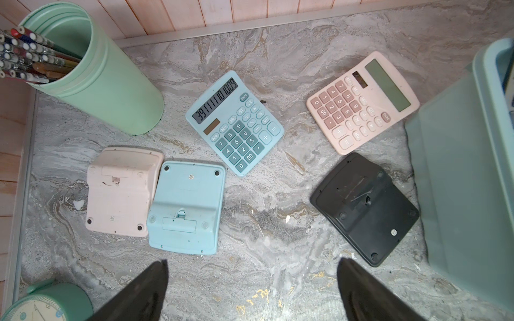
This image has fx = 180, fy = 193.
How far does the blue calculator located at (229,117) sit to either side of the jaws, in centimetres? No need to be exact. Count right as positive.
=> -4
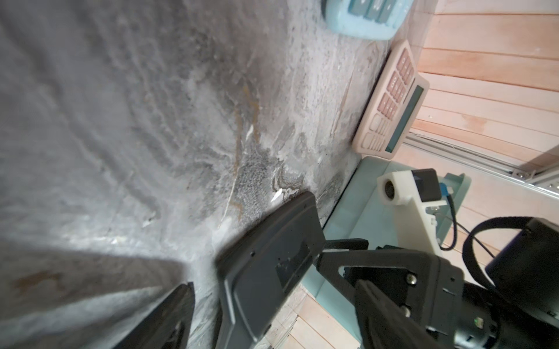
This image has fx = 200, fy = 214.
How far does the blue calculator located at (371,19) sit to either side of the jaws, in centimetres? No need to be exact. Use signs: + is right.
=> 6
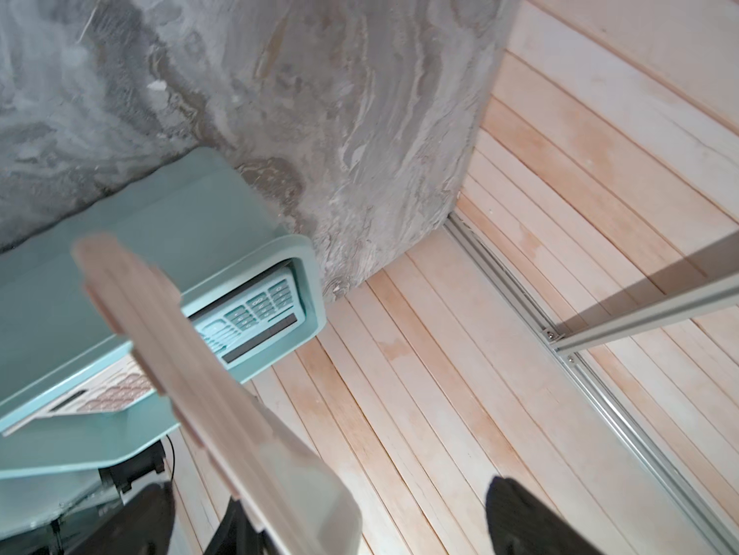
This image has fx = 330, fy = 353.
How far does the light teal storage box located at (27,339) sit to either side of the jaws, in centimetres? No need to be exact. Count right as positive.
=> -21
